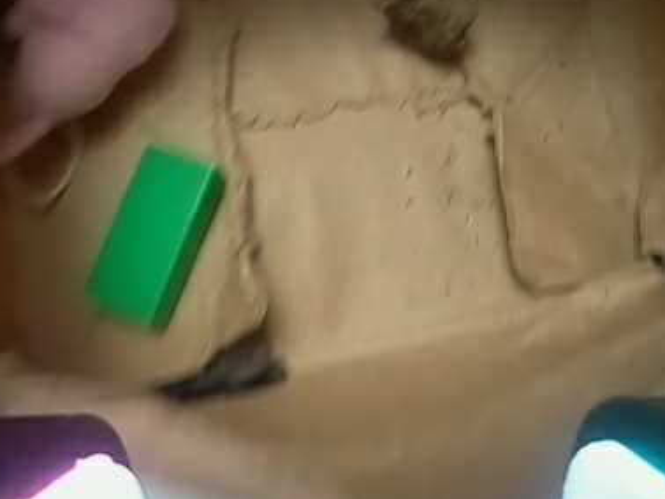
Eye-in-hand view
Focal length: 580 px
the green block - width	3.3cm
the green block measured length	6.8cm
dist the pink plush toy located at x=85, y=13 to the green block located at x=155, y=236	8.4cm
